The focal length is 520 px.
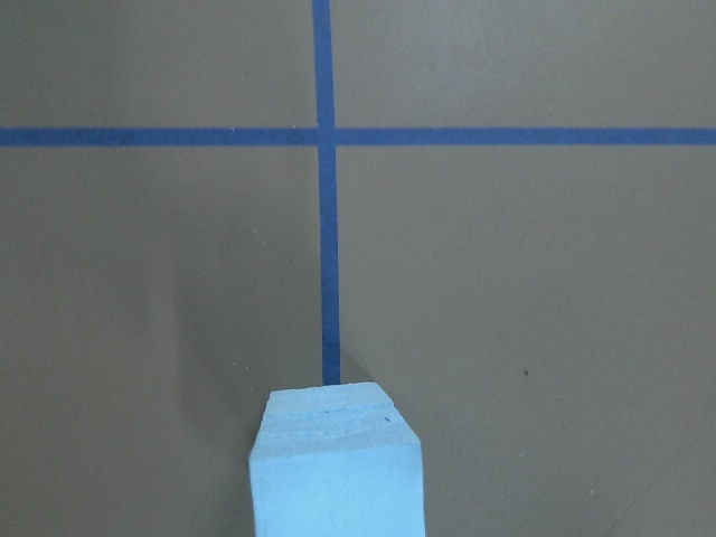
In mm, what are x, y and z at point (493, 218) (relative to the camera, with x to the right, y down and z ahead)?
(79, -30, 302)

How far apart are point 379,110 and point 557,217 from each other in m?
0.12

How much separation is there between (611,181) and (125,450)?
31.6cm

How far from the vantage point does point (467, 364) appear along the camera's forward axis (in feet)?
0.98

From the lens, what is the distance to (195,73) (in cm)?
29.0

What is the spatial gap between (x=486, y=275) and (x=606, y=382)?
9.6cm

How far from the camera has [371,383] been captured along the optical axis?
285 millimetres

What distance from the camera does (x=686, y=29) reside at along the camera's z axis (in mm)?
314

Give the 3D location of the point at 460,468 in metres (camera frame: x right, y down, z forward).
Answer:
(0.059, 0.113, 0.297)

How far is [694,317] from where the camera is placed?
31.1cm

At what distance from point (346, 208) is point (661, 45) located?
21.6 centimetres

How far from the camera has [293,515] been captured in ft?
0.58

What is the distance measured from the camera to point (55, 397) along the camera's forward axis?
0.28 metres

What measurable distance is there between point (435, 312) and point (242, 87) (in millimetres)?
168

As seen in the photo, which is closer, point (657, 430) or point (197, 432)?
point (197, 432)

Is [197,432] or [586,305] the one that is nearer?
[197,432]

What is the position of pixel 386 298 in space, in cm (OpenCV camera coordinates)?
(1.6, 1.6, 29.6)

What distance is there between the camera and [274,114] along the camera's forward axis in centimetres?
29.3

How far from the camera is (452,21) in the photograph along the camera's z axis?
30.2 cm

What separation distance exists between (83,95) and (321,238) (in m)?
0.15

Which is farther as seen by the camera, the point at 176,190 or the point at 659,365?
the point at 659,365
